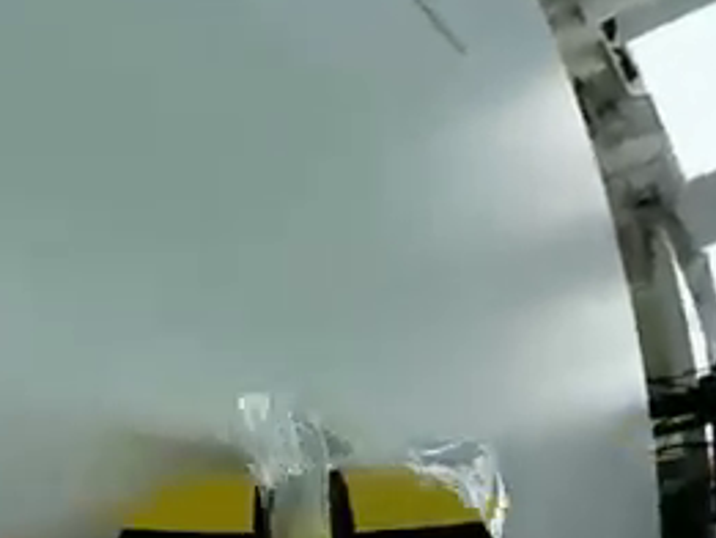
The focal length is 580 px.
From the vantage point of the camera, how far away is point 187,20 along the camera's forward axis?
15.8 centimetres

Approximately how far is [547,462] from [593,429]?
0.116 meters

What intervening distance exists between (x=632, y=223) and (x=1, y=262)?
188.36 inches

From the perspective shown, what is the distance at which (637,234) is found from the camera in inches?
167.16

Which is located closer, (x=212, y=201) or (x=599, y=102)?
(x=212, y=201)

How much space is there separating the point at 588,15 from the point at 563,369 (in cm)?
338.7

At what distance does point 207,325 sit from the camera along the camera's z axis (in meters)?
0.136

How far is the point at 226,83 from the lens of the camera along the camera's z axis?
0.542 feet

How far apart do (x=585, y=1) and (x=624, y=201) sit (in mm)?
1914

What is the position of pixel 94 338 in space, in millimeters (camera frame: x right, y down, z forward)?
(-53, 15, 110)

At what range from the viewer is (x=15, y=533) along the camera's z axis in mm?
83

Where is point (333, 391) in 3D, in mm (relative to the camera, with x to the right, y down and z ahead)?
(-7, 36, 168)

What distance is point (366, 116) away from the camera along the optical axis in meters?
0.232

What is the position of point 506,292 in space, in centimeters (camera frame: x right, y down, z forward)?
(8.0, 1.3, 30.6)

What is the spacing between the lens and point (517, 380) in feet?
0.948

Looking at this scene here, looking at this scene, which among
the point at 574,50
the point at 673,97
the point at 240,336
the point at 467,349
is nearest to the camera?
the point at 240,336

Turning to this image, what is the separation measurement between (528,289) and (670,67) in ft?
17.741

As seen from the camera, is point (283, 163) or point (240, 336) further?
point (283, 163)

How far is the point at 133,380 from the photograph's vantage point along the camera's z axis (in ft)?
0.376

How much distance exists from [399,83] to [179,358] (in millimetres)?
191

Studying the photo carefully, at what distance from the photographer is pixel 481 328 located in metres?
0.266

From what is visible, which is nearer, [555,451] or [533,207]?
[555,451]

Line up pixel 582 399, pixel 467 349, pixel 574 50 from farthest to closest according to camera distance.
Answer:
pixel 574 50
pixel 582 399
pixel 467 349
